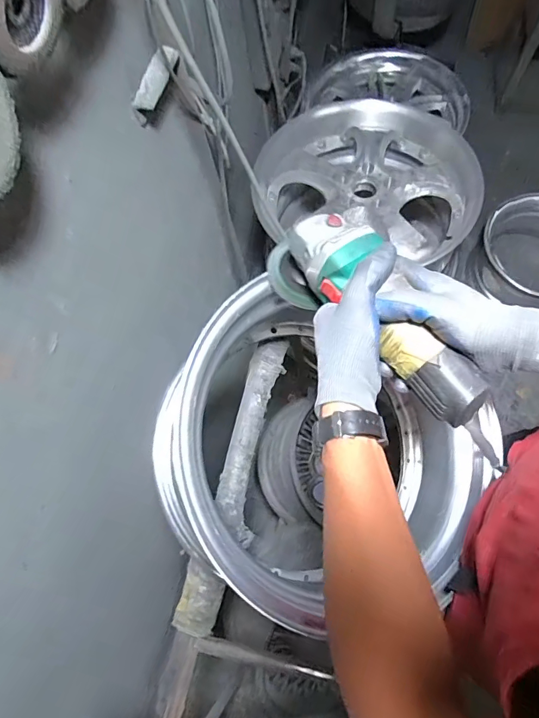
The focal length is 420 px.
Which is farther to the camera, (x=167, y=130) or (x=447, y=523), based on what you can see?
(x=167, y=130)

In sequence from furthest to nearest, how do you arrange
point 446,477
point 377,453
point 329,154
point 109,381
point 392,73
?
point 392,73, point 329,154, point 109,381, point 446,477, point 377,453

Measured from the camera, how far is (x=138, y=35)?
57.8cm

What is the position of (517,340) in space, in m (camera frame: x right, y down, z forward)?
(0.206, -0.014, 0.332)

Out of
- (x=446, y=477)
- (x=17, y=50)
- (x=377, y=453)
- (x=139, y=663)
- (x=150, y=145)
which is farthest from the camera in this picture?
(x=139, y=663)

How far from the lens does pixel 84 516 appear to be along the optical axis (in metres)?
0.686

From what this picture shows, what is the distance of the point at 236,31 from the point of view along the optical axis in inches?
40.18

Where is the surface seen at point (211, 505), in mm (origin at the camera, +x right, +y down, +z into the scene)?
(-56, 149, 424)

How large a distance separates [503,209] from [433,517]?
45.28 inches

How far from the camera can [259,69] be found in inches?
43.86

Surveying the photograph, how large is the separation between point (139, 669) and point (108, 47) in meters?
1.061

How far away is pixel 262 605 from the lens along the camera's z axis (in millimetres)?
378

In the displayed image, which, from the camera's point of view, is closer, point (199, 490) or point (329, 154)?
point (199, 490)

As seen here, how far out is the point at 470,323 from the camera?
33.2cm

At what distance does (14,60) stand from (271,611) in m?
0.504

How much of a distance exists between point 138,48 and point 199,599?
0.702 m

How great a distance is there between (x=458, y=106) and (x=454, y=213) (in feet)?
1.559

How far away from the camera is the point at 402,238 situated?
84.2cm

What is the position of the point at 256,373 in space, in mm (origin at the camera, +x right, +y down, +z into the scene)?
(-17, 24, 643)

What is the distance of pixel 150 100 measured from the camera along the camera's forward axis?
0.612 m

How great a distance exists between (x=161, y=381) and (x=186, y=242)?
26.5cm

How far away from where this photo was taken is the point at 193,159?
2.526ft

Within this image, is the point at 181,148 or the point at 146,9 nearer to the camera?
the point at 146,9
